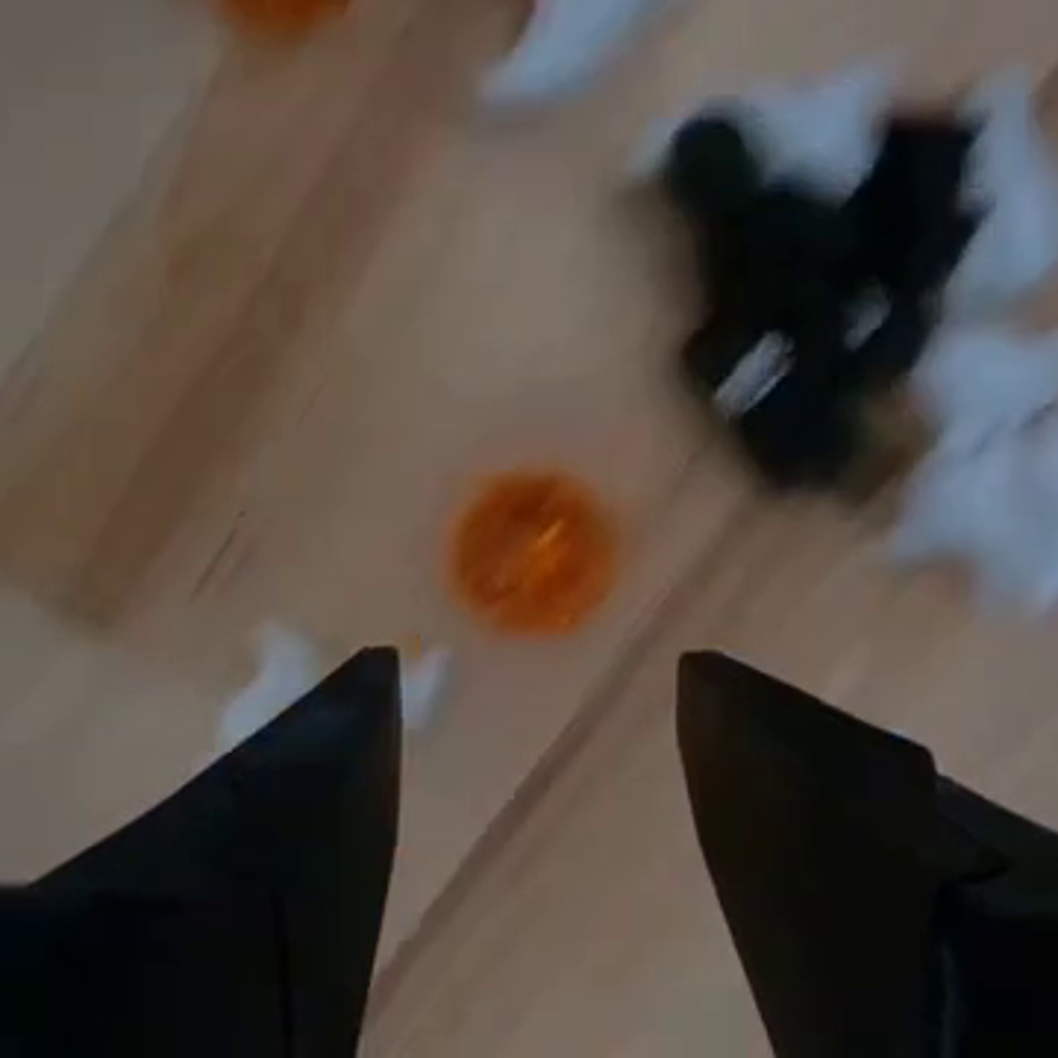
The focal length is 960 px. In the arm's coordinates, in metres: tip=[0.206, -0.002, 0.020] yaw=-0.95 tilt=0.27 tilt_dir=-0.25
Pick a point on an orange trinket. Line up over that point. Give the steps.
Orange trinket: pixel (530, 551)
Going straight down, the gripper lands at: (502, 634)
Offset right in the picture ≈ 0.004 m
Offset up in the picture ≈ 0.012 m
Picture right, in the arm's axes = (cos(yaw), sin(yaw)) = (cos(-0.95), sin(-0.95)) = (0.582, -0.813)
Picture up, in the arm's axes = (-sin(yaw), cos(yaw)) = (0.813, 0.582)
Move = offset right · picture right + offset up · picture up = 0.004 · (0.582, -0.813) + 0.012 · (0.813, 0.582) = (0.012, 0.004) m
Goal = tip + move = (0.206, -0.002) + (0.012, 0.004) = (0.218, 0.002) m
Length of the move = √(0.012² + 0.004²) = 0.013 m
Already lined up (within 0.02 m)? 0.013 < 0.02, so yes
